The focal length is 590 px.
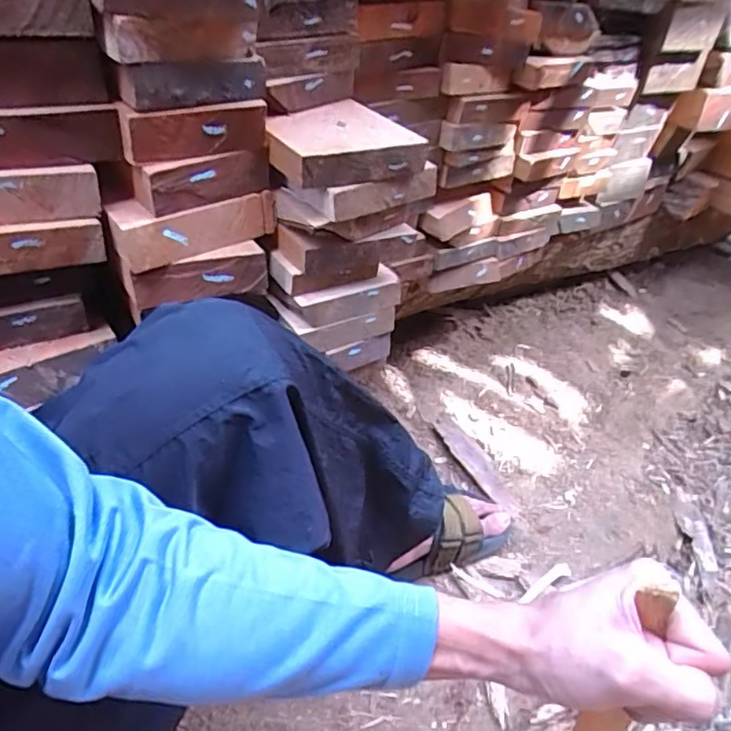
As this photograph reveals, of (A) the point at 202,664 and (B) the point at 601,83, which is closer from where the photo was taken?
(A) the point at 202,664

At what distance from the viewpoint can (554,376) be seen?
1.10m

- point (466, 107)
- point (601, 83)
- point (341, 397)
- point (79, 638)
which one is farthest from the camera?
point (601, 83)

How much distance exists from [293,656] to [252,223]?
398mm

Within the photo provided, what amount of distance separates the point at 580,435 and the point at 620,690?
2.547 ft

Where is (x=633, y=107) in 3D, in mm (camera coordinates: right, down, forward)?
(416, -400, 911)

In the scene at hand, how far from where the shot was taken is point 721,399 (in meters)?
1.17

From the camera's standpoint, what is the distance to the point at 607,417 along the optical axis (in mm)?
1067

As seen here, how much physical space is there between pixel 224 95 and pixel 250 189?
0.278ft

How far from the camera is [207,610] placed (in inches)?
11.88

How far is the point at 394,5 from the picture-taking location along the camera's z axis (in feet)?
1.96

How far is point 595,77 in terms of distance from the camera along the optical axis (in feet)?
2.61

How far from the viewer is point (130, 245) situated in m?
0.50

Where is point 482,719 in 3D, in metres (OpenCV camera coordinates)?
(0.129, 0.392, 0.650)

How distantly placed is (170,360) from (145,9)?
25.9 centimetres

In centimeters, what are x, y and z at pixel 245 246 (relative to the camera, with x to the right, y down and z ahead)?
(-11.4, -11.3, 55.9)

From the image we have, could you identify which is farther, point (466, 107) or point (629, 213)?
point (629, 213)

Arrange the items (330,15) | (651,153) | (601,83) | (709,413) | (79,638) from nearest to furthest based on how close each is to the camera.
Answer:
(79,638) < (330,15) < (601,83) < (651,153) < (709,413)

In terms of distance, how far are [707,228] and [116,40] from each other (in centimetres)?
130.2

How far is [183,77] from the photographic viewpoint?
46.4 cm

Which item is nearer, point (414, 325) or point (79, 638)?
point (79, 638)

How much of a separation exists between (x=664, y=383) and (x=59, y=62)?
1.12m

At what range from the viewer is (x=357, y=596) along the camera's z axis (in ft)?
1.05
